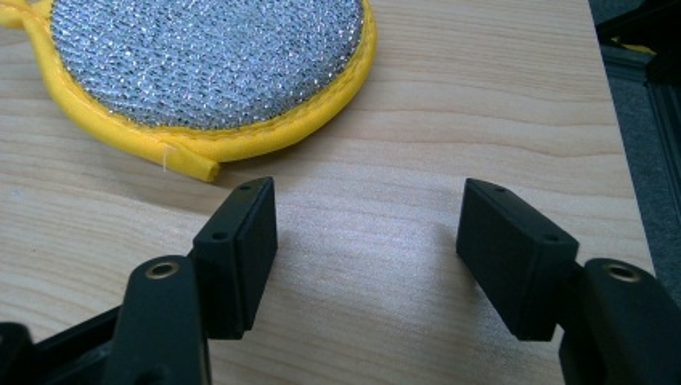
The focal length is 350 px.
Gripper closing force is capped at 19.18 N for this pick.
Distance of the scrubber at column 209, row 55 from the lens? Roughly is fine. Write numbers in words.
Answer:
Eleven centimetres
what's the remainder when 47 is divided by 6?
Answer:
The remainder is 5.
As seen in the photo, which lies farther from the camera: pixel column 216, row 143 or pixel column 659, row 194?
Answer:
Pixel column 659, row 194
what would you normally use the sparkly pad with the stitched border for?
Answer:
Scrubbing dishes or surfaces
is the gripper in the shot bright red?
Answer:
No, the gripper is black.
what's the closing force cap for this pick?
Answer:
19.18 N
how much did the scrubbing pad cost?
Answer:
I can't tell the price from the photo.
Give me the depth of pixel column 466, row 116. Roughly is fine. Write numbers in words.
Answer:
Fourteen centimetres
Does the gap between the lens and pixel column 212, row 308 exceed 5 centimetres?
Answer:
Yes
